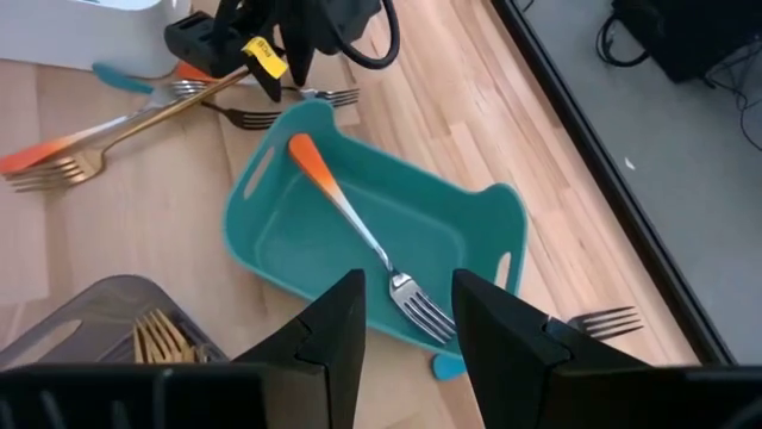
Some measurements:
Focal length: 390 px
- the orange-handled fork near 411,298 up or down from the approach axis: down
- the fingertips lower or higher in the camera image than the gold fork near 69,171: lower
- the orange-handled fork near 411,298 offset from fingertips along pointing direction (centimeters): 18
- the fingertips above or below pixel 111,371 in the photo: above
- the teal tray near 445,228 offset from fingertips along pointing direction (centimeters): 24
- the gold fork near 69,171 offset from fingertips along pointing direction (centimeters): 20
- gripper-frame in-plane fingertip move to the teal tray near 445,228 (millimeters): right 53, then down 81
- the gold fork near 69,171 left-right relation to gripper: left
